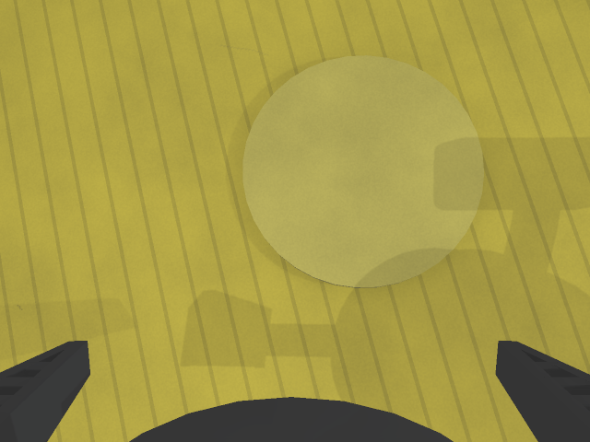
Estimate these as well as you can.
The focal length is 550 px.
Give me the range from the camera to the coaster @ [362, 171]. Measure in inches. No need to be exact. Just the number.

8

How far from the camera would you say the surface at [156, 147] is (inches)? No need to be exact. Just the number.

9

The surface at [289, 179] — depth (inches)? No need to be exact. Just the number.

8

Please tell me the depth of the surface at [552, 222] as seen from the camera. Measure in inches. No need to be exact. Just the number.

8

Distance of the surface at [163, 296] from the lens (inches)? No need to be exact. Just the number.

8

